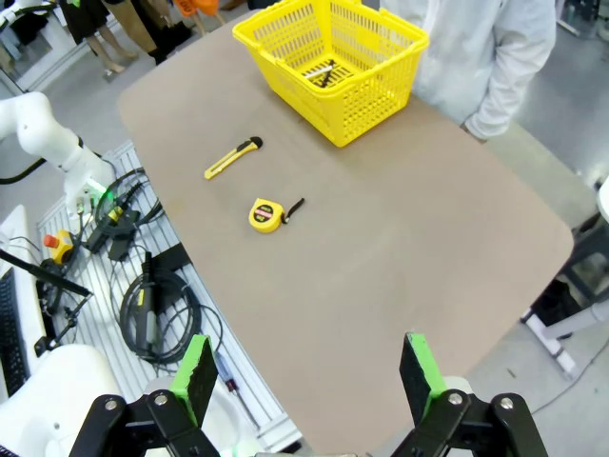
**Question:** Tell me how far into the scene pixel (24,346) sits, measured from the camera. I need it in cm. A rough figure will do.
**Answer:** 72 cm or so.

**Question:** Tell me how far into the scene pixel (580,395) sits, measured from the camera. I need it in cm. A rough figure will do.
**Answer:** 105 cm or so.

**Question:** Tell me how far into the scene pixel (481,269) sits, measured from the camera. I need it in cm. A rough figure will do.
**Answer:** 52 cm or so.

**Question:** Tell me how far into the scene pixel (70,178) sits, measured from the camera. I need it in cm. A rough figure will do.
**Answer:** 86 cm or so.

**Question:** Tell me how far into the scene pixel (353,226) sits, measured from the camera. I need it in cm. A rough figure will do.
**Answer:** 60 cm or so.

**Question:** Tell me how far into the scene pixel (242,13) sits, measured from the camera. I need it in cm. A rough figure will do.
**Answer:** 269 cm or so.

